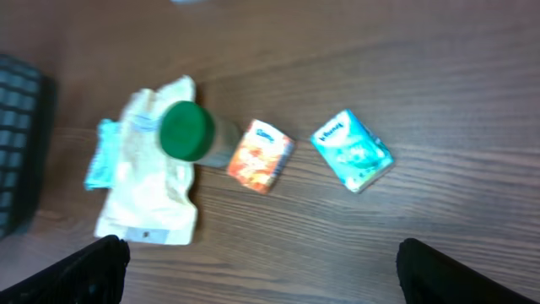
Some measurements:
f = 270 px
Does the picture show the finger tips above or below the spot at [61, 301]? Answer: Above
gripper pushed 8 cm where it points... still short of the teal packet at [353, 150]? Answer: Yes
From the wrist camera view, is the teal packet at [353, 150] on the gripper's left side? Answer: No
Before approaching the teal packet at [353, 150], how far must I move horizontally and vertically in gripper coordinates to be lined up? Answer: 8.4 cm right / 4.2 cm down
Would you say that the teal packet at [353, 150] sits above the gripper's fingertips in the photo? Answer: Yes
